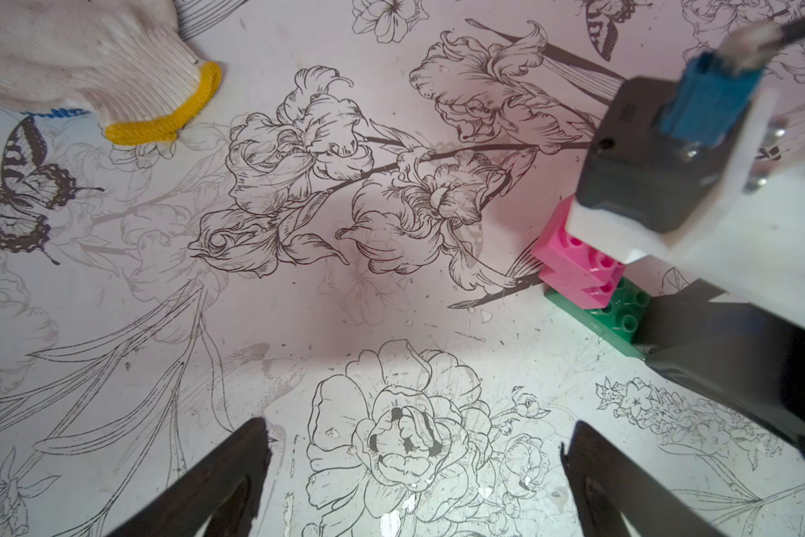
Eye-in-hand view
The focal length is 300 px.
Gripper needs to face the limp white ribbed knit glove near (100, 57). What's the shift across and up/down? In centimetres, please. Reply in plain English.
To face the limp white ribbed knit glove near (100, 57) head-on, the hand should translate 19.2 cm left and 11.0 cm up.

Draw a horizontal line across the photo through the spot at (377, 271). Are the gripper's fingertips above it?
No.

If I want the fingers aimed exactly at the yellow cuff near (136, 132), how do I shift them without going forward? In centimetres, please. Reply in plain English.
In the wrist camera view, aligning the jaws with the yellow cuff near (136, 132) takes a move of 15.6 cm left and 7.4 cm up.

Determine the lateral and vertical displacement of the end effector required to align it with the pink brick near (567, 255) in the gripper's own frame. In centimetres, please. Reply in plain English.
Aligning the claw with the pink brick near (567, 255) in the gripper frame takes 6.7 cm right and 3.0 cm up.

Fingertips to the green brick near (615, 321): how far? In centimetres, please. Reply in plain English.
The distance from the fingertips to the green brick near (615, 321) is 13.9 cm.

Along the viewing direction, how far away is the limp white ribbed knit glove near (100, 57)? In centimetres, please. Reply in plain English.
From the lens, the limp white ribbed knit glove near (100, 57) is about 18.3 cm away.

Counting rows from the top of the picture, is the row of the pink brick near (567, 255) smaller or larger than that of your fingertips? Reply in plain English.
The row number is smaller for the pink brick near (567, 255).

